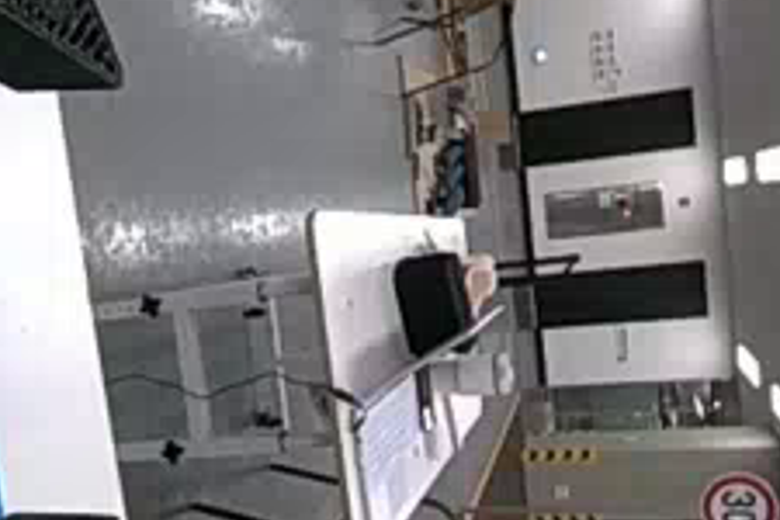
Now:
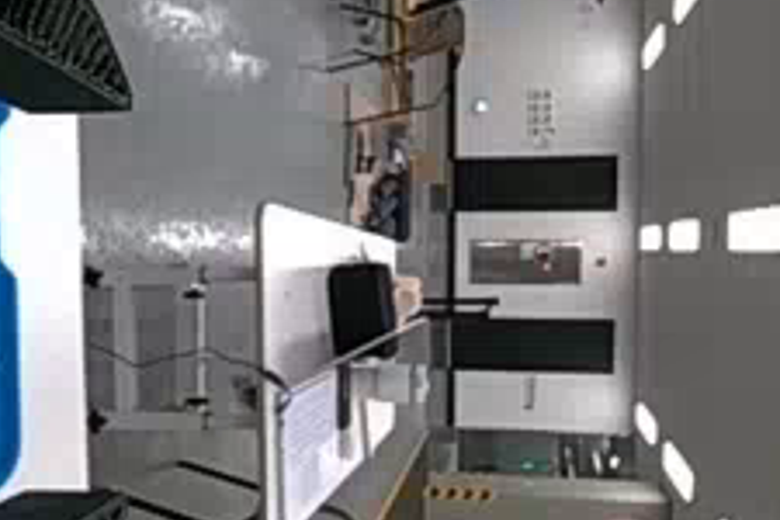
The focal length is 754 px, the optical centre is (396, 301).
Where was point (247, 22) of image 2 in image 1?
[287, 7]
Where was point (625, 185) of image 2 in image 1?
[702, 117]
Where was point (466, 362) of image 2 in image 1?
[552, 320]
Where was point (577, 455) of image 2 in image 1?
[677, 401]
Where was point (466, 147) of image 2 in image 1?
[529, 99]
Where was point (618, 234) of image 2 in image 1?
[700, 170]
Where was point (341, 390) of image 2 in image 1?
[420, 390]
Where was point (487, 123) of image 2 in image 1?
[549, 71]
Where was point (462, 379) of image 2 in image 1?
[551, 338]
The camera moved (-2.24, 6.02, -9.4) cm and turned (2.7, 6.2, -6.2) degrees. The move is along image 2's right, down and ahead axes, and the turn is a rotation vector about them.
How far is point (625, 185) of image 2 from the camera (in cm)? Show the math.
Match in image 1: (702, 117)
Lens distortion: small
With the camera's turn undone = (702, 117) rotated by (-2.7, -6.2, 6.2) degrees = (624, 188)
Disparity in y = 188 - 185 = 3 px, too small to triangulate
Estimated depth ≈ 730.9 cm
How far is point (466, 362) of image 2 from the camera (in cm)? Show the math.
Match in image 1: (552, 320)
Lens distortion: small
With the camera's turn undone = (552, 320) rotated by (-2.7, -6.2, 6.2) degrees = (464, 367)
Disparity in y = 367 - 362 = 5 px, too small to triangulate
Estimated depth ≈ 757.2 cm
